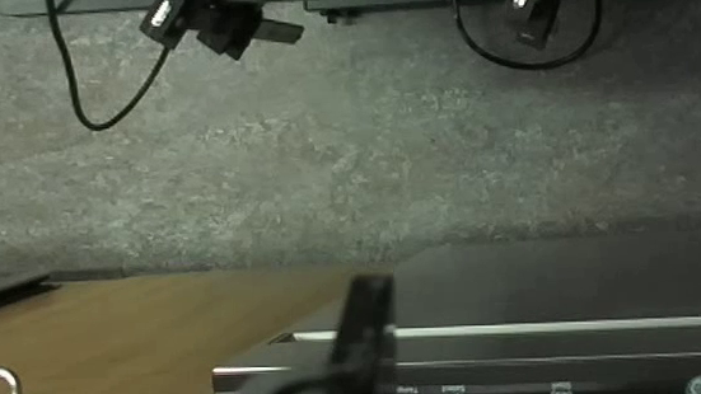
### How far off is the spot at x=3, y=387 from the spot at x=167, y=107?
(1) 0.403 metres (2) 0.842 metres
2

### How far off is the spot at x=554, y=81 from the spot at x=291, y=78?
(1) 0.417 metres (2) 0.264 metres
1

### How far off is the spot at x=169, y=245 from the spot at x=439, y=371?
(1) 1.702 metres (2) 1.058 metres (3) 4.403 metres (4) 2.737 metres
2

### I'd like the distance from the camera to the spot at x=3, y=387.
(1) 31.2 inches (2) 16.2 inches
1

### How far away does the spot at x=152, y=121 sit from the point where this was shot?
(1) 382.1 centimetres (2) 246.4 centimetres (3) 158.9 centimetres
3

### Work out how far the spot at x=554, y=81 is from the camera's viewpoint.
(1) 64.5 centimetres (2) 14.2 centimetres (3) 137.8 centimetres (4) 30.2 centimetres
3

